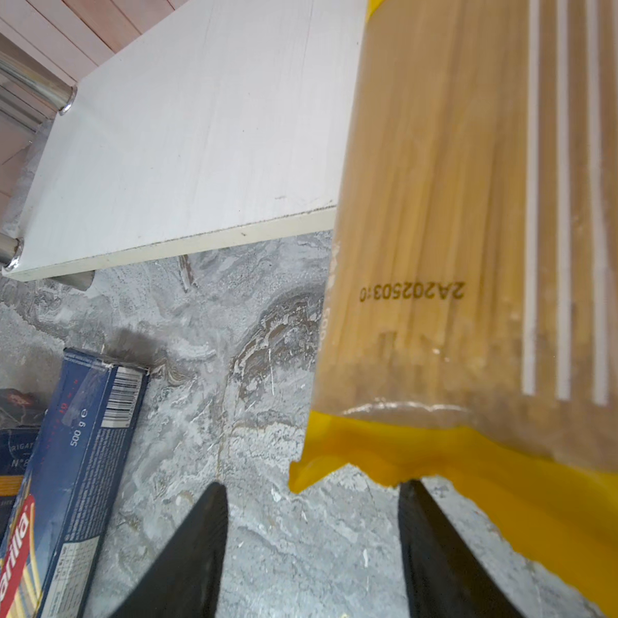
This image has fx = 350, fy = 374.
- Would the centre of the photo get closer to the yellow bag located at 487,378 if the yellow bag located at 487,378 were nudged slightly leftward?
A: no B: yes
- B
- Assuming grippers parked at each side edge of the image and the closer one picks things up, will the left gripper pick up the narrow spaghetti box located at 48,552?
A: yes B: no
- A
